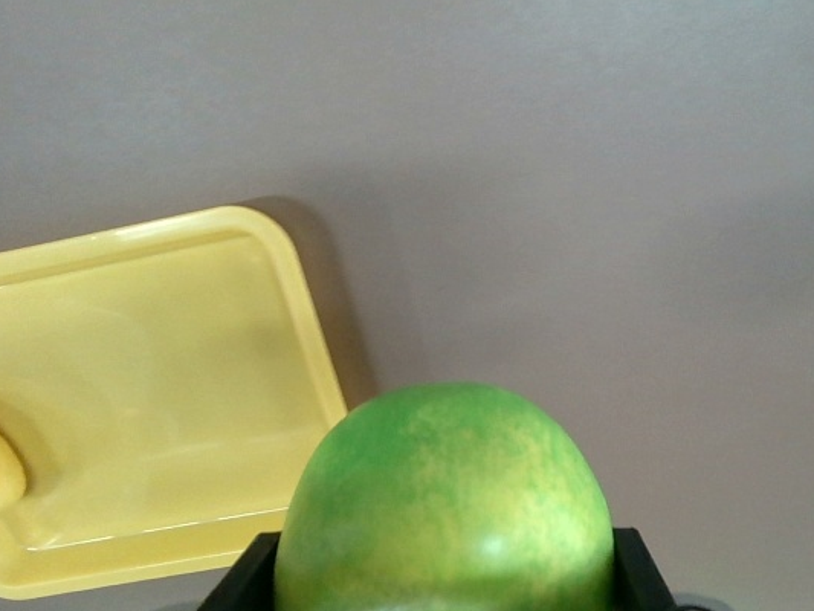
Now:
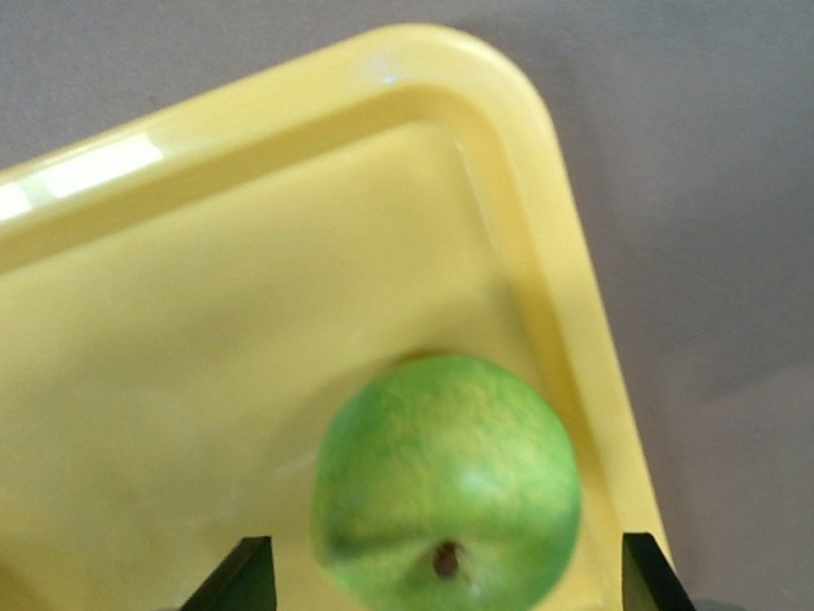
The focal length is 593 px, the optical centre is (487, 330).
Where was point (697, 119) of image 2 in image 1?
[381, 245]
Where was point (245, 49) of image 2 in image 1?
[174, 190]
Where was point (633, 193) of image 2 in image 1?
[351, 275]
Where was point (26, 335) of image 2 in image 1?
[59, 299]
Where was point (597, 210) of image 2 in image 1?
[334, 280]
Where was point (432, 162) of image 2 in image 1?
[252, 249]
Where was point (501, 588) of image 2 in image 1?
moved
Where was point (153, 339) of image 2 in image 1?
[118, 310]
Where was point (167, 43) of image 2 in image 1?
[140, 183]
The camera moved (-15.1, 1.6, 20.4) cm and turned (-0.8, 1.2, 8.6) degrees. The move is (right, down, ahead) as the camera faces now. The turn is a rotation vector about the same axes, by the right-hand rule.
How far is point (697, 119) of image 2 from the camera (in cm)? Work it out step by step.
Match in image 1: (381, 245)
Lens distortion: small
Without the rotation = (381, 245) rotated by (0.8, -1.2, -8.6) degrees = (356, 254)
Shift in x = 356 − 697 = -341 px
Pixels from centre = 356 − 487 = -131 px
Depth = (focal length × move right − pixels from centre × move ahead) ÷ shift = (593 × (-15.1) − (-131) × 20.4) ÷ (-341) = (-8954.3 − (-2672.4)) ÷ (-341) = -6281.9 ÷ (-341) = 18.4 cm
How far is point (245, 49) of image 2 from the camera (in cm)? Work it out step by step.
Match in image 1: (174, 190)
Lens distortion: small
Without the rotation = (174, 190) rotated by (0.8, -1.2, -8.6) degrees = (139, 230)
Shift in y = 230 − 49 = 181 px
Pixels from centre = 230 − 330 = -100 px
Depth = (focal length × move down − pixels from centre × move ahead) ÷ shift = (593 × 1.6 − (-100) × 20.4) ÷ 181 = (948.8 − (-2040)) ÷ 181 = 2988.8 ÷ 181 = 16.5 cm
